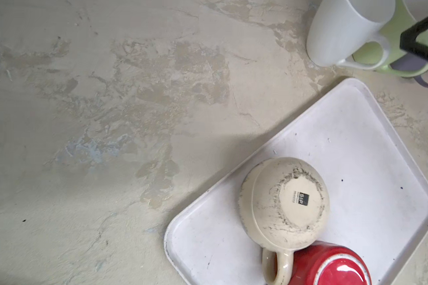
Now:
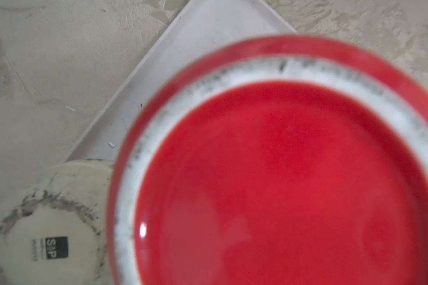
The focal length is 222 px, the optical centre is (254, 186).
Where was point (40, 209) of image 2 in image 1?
[301, 177]
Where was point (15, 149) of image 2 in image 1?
[221, 136]
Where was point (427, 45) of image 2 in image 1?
out of view
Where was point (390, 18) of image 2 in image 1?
out of view
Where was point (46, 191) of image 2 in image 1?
[302, 169]
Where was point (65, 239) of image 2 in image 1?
[307, 195]
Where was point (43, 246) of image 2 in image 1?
[298, 196]
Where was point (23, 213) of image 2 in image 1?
[294, 176]
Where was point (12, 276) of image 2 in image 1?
[283, 206]
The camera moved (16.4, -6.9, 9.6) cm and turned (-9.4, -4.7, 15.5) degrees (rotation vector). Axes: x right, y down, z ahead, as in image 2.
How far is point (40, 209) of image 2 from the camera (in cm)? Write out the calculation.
Match in image 1: (301, 177)
Lens distortion: small
With the camera's turn undone = (301, 177) rotated by (9.4, 4.7, -15.5) degrees = (312, 124)
Parallax in x = 312 - 40 = 272 px
Pixels from centre = 312 - 254 = 58 px
Depth = (focal length * move right - pixels from centre * move ahead) / parallax = (222 * 16.4 - 58 * 9.6) / 272 = (3640.8 - 556.8) / 272 = 3084 / 272 = 11.3 cm
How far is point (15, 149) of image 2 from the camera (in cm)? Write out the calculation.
Match in image 1: (221, 136)
Lens distortion: small
With the camera's turn undone = (221, 136) rotated by (9.4, 4.7, -15.5) degrees = (221, 106)
Parallax in x = 221 - 15 = 206 px
Pixels from centre = 221 - 254 = -33 px
Depth = (focal length * move right - pixels from centre * move ahead) / parallax = (222 * 16.4 - (-33) * 9.6) / 206 = (3640.8 - (-316.8)) / 206 = 3957.6 / 206 = 19.2 cm
